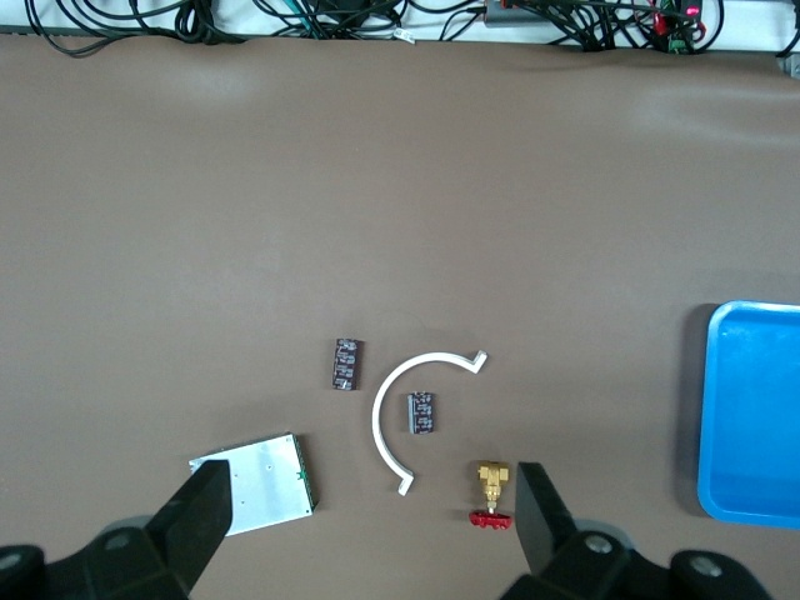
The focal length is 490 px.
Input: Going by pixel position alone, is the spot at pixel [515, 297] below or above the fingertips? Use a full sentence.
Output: In the image, the spot at pixel [515, 297] is above the fingertips.
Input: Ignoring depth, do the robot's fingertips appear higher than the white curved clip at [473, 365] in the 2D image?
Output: No.
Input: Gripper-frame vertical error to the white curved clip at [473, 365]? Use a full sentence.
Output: The gripper's vertical error to the white curved clip at [473, 365], expressed in its own frame, is 1.9 in down.
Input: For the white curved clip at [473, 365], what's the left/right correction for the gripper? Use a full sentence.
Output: Compared with the fingertips, the white curved clip at [473, 365] sits off to the side by 3.7 in to the right.
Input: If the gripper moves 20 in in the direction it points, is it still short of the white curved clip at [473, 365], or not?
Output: no
